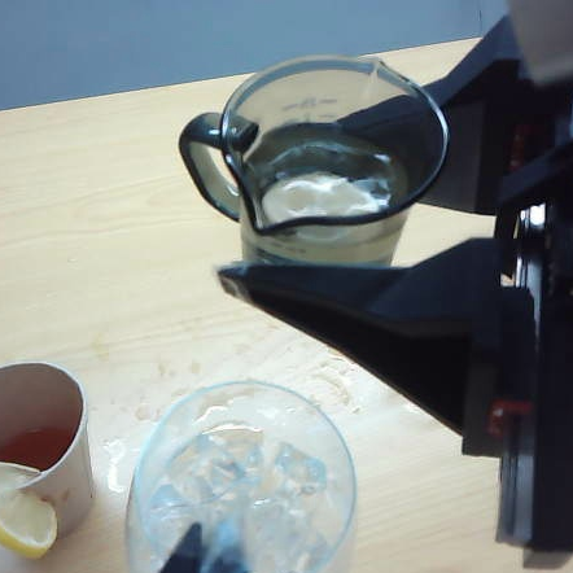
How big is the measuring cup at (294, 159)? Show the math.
Actual size ~ 7.7 cm
Edge pixels: (183, 158), (442, 161)
Size in pixels = sqrt((442 - 183)**2 + (161 - 158)**2) = 259 px
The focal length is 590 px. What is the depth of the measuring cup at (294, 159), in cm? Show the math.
Distance from the camera = focal length * actual size / size in pixels = 590 * 7.7 / 259 = 17.5 cm
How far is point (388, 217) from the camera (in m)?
0.149
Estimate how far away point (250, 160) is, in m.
0.169
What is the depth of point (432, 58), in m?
0.749
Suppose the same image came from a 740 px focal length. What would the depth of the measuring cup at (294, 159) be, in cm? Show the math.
Distance from the camera = focal length * actual size / size in pixels = 740 * 7.7 / 259 = 22.0 cm
